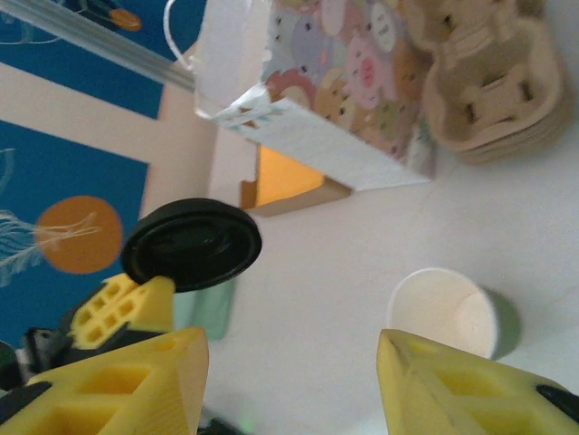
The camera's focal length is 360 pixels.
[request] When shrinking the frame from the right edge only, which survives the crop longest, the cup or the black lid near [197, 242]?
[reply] the black lid
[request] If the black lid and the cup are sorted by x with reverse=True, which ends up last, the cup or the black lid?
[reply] the black lid
